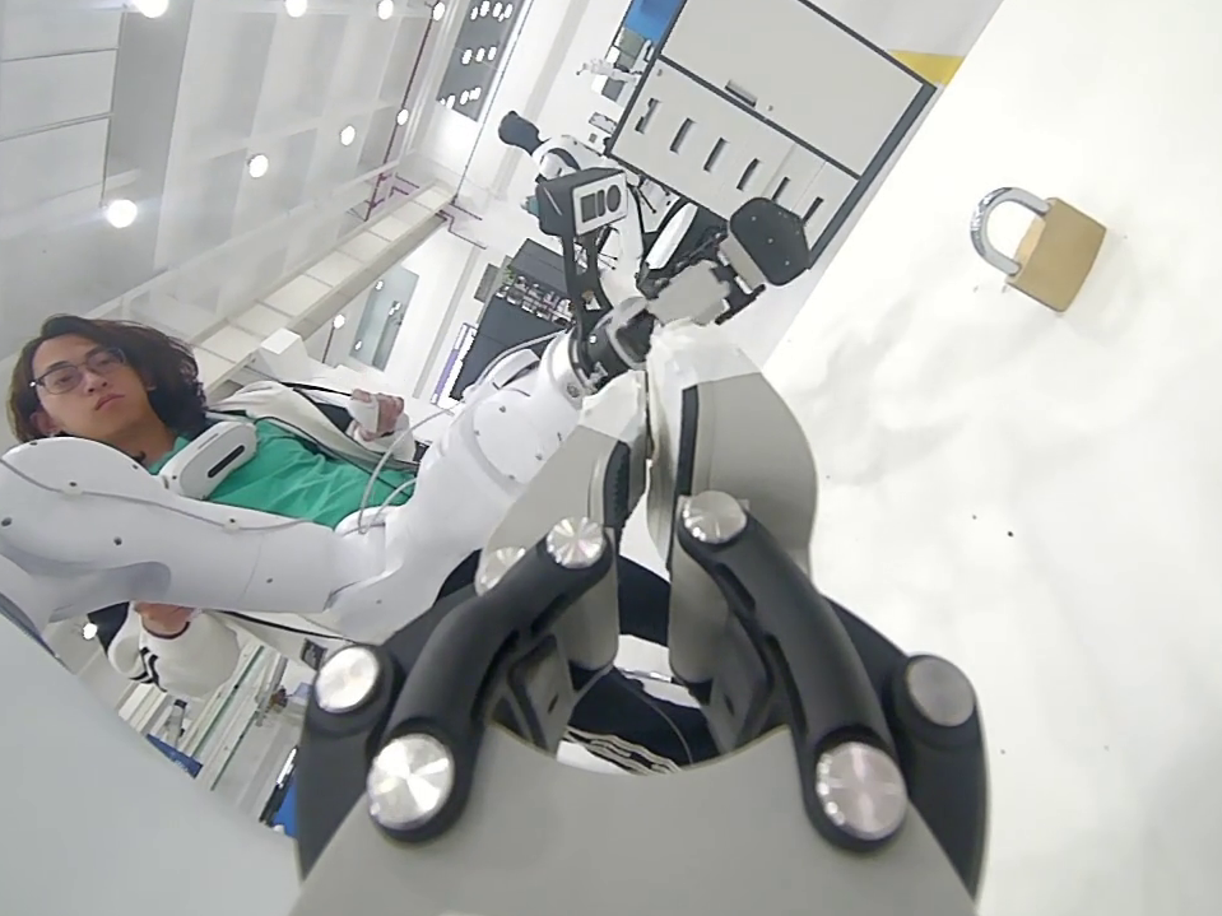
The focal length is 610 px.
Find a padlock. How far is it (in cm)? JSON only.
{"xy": [1051, 261], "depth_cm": 27.8}
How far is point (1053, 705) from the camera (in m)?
0.211
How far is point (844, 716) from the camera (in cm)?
6.2
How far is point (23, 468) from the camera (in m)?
0.444
